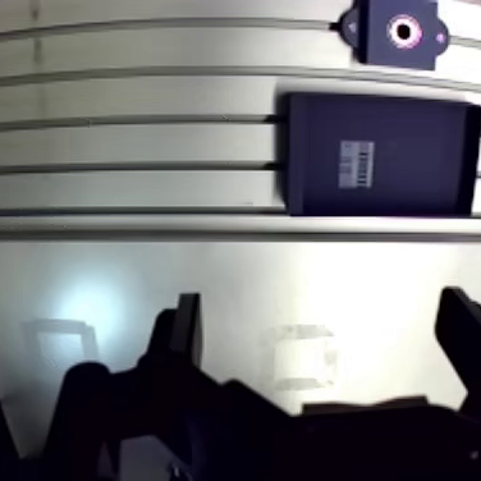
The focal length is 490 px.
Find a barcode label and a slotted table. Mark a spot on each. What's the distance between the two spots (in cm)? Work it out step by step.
Barcode label: pixel (358, 161), depth ~ 50.2 cm
Slotted table: pixel (118, 140), depth ~ 49.6 cm
Offset in the image plane ~ 25.3 cm
Depth offset = 50.2 - 49.6 = 0.6 cm
Total distance = sqrt(offset in the image plane**2 + depth offset**2) = sqrt(25.3**2 + 0.6**2) = 25.3 cm
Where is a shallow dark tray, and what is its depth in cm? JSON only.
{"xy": [425, 154], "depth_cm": 49.9}
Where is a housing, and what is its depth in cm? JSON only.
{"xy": [394, 28], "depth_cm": 43.1}
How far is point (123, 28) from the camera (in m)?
0.456
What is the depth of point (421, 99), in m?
0.478
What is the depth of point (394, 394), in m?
0.621
